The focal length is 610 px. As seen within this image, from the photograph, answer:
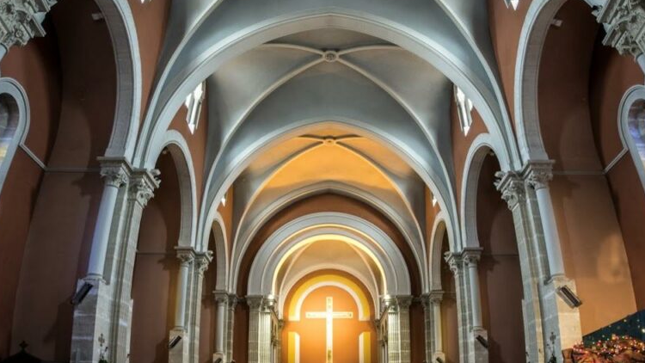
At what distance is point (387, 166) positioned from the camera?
2417cm

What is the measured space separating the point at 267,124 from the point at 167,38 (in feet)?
21.7

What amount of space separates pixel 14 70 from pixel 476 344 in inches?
510

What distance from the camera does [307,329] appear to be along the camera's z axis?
4065cm

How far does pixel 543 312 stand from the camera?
39.5 ft

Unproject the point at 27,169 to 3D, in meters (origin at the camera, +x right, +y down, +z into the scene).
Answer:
(-6.05, -0.23, 12.69)

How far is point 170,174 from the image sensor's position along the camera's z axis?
18.2m

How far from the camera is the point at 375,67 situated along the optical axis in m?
19.0

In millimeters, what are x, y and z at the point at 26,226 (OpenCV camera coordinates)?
(-6111, 936, 12745)

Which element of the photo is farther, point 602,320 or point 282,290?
point 282,290

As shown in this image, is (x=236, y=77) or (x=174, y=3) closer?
(x=174, y=3)

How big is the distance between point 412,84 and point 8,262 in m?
12.2

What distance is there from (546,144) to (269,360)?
20576 millimetres

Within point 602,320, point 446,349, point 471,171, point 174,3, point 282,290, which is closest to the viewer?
point 602,320

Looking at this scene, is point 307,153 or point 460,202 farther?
point 307,153

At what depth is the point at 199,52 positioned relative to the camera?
1481 centimetres

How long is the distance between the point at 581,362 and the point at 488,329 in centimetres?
675

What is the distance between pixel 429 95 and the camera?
62.8 feet

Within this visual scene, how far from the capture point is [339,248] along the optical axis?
124ft

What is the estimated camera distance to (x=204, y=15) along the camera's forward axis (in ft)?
48.3

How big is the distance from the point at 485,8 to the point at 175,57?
292 inches

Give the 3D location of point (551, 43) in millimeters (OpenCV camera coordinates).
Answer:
(4722, -2840, 12666)

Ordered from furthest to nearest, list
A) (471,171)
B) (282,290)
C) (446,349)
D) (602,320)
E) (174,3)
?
(282,290) > (446,349) > (471,171) > (174,3) > (602,320)
